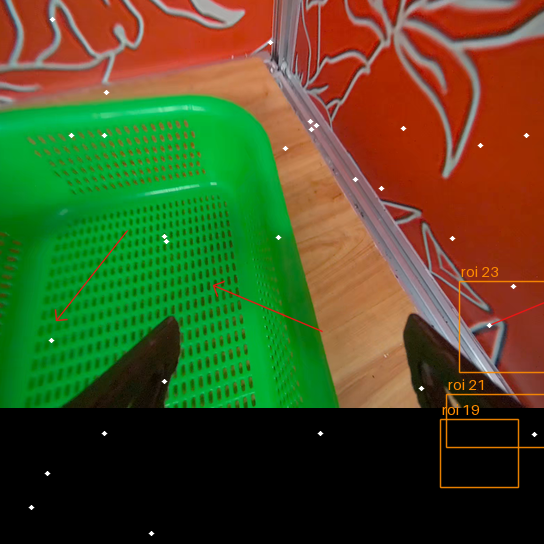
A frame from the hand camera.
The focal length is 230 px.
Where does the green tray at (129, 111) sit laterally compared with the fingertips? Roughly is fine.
151 millimeters left.
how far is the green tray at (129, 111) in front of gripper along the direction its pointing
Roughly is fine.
157 millimeters.
